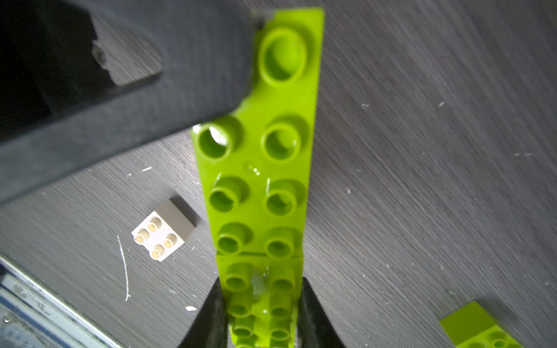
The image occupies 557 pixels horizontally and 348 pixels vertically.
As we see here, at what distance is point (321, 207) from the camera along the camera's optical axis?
0.14 m

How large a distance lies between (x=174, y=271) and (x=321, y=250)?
0.14 meters

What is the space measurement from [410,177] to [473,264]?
0.268 feet

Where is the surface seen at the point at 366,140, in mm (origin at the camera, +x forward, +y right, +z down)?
(124, 61, -20)

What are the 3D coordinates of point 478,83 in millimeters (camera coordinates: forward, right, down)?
(107, 115, -47)

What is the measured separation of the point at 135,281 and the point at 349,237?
207 mm

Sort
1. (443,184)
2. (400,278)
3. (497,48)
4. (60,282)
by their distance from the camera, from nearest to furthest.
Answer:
(497,48) → (443,184) → (400,278) → (60,282)

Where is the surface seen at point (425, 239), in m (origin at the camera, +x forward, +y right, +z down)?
(0.139, 0.111, 0.043)

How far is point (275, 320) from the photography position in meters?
0.09

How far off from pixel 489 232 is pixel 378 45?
0.14m

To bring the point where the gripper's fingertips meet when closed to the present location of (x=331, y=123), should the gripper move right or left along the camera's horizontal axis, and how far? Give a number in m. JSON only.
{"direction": "right", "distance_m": 0.033}

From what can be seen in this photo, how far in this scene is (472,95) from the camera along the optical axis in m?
0.11

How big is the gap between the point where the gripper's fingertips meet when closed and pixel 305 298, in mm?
17

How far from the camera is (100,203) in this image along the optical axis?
0.17 metres

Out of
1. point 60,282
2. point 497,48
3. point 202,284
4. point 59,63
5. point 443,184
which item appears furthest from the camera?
point 60,282

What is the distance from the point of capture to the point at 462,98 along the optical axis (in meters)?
0.11

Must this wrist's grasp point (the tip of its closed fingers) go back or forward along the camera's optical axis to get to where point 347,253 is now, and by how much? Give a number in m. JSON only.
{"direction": "forward", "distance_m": 0.057}

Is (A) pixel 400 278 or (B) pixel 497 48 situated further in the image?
(A) pixel 400 278

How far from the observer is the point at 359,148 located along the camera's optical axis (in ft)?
0.41

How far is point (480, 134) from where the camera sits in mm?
115

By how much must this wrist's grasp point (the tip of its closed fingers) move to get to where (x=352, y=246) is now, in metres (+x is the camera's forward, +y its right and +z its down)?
(0.054, 0.057, 0.000)

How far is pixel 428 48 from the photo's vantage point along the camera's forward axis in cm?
10.6

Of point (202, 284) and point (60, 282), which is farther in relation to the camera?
point (60, 282)

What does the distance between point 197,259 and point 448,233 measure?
19.5cm

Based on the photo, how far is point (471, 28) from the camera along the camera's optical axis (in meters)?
0.10

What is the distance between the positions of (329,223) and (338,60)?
0.331 feet

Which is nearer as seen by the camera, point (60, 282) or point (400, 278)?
point (400, 278)
